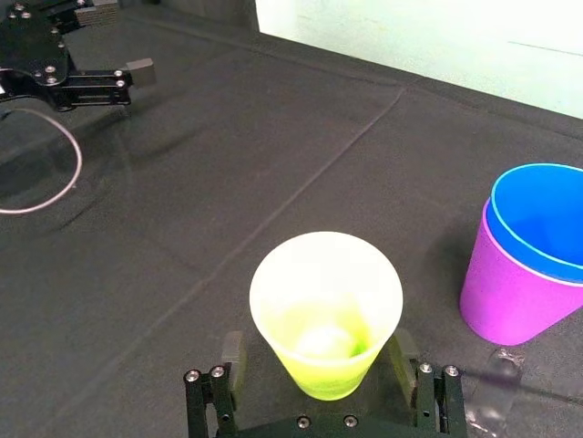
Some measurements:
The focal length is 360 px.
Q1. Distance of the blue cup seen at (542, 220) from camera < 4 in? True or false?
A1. false

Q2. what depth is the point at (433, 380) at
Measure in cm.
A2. Looks like 14.5 cm.

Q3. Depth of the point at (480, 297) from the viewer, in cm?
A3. About 19.4 cm from the camera.

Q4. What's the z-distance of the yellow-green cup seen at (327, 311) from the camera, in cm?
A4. Close to 20.3 cm.

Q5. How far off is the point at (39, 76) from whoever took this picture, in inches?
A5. 9.5 in.

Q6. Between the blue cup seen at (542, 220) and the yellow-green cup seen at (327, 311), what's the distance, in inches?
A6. That's roughly 5.1 in.

